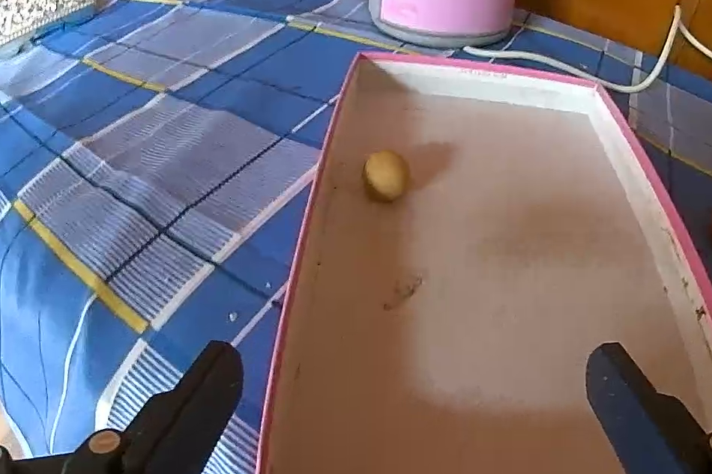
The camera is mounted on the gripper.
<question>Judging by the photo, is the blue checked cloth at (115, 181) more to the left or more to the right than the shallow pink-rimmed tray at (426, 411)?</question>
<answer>left</answer>
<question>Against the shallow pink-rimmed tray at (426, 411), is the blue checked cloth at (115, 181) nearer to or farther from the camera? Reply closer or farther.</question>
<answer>farther</answer>
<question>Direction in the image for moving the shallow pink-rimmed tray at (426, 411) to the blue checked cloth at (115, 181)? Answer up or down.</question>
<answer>up</answer>
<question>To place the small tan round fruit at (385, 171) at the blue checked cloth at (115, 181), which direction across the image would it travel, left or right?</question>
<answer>left</answer>
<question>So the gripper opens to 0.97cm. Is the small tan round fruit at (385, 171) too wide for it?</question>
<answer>yes</answer>
